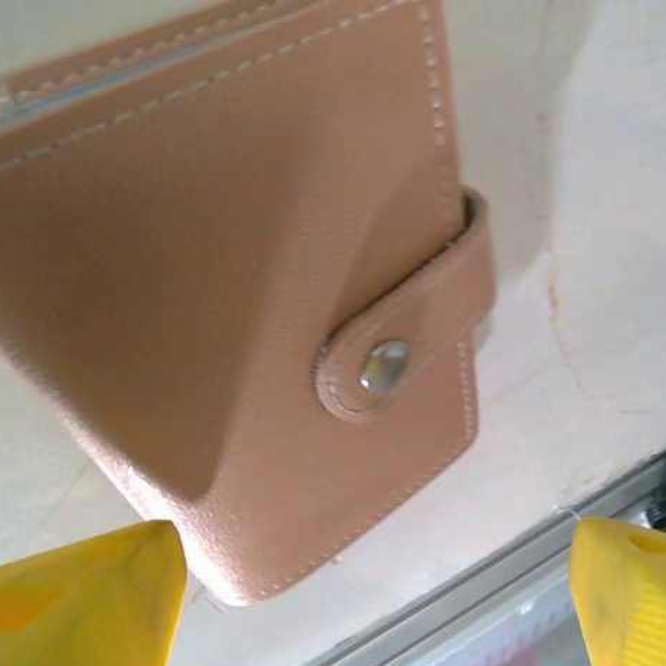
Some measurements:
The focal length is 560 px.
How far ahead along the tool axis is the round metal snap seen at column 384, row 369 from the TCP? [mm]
That'd be 15 mm.

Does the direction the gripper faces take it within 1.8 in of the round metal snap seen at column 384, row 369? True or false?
True.

